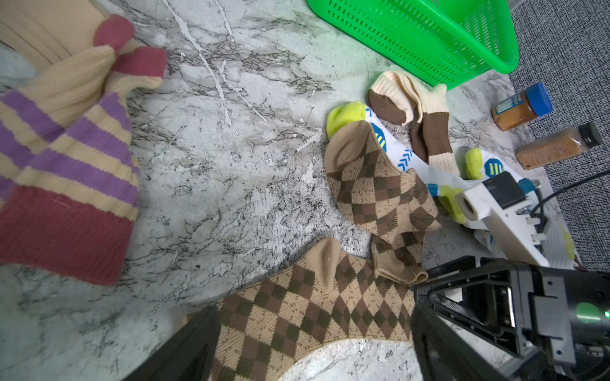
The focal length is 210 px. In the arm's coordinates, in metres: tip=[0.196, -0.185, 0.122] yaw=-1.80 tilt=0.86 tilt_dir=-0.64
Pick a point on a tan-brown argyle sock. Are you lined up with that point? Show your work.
Tan-brown argyle sock: at (384, 199)
Going straight down, the gripper lands at: (260, 289)
Offset right in the picture ≈ 0.105 m
Offset up in the picture ≈ 0.077 m
Picture right, in the arm's axes = (cos(yaw), sin(yaw)) = (cos(-1.80), sin(-1.80)) = (-0.227, -0.974)
Picture up, in the arm's axes = (-sin(yaw), cos(yaw)) = (0.974, -0.227)
Move = offset right · picture right + offset up · picture up = 0.105 · (-0.227, -0.974) + 0.077 · (0.974, -0.227) = (0.051, -0.120) m
Goal = tip + move = (0.196, -0.185) + (0.051, -0.120) = (0.247, -0.305) m
Distance to move = √(0.051² + (-0.120)²) = 0.130 m
Lined up (within 0.02 m)? 0.130 ≥ 0.02, so no
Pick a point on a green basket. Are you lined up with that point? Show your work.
Green basket: at (450, 40)
Going straight down, the gripper lands at: (260, 289)
Offset right in the picture ≈ 0.228 m
Offset up in the picture ≈ 0.301 m
Picture right, in the arm's axes = (cos(yaw), sin(yaw)) = (cos(-1.80), sin(-1.80)) = (-0.227, -0.974)
Picture up, in the arm's axes = (-sin(yaw), cos(yaw)) = (0.974, -0.227)
Move = offset right · picture right + offset up · picture up = 0.228 · (-0.227, -0.974) + 0.301 · (0.974, -0.227) = (0.241, -0.290) m
Goal = tip + move = (0.196, -0.185) + (0.241, -0.290) = (0.437, -0.475) m
Distance to move = √(0.241² + (-0.290)²) = 0.377 m
Lined up (within 0.02 m)? 0.377 ≥ 0.02, so no
